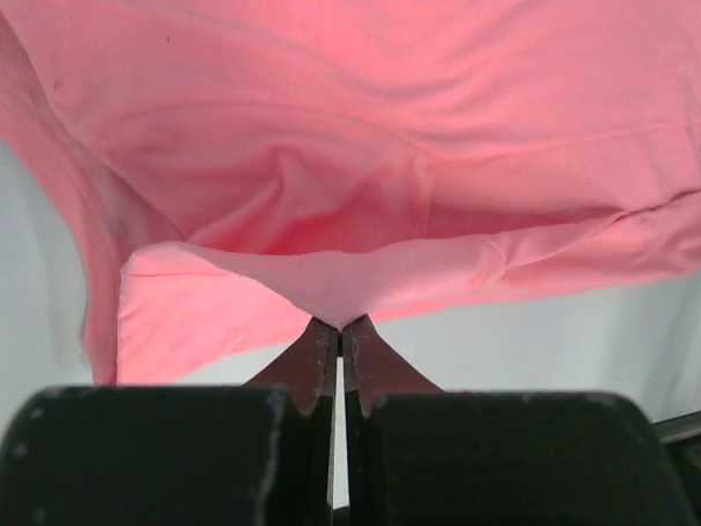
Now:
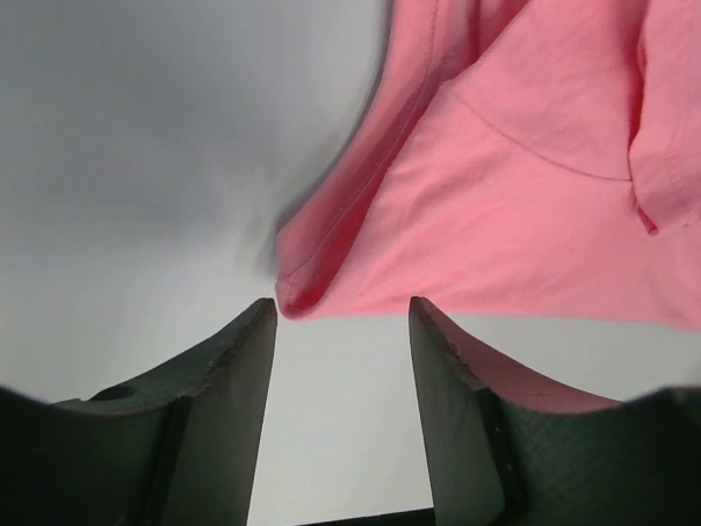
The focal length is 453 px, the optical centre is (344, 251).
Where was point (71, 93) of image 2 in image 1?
out of view
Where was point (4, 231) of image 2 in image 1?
out of view
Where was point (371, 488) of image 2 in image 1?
hidden
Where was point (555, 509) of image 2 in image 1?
on the gripper
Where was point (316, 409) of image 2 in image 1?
hidden
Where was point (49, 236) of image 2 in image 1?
out of view
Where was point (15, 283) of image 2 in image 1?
out of view
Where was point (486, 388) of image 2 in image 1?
on the gripper
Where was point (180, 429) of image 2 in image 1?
on the gripper
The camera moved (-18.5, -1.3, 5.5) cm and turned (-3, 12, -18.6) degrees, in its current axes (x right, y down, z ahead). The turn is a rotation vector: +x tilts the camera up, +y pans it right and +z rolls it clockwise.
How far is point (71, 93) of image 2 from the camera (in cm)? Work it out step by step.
In image 1: out of view, so can't triangulate
Depth by eye ≈ 12.6 cm
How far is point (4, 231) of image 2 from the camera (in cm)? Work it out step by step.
In image 1: out of view, so can't triangulate
Depth by eye ≈ 14.0 cm
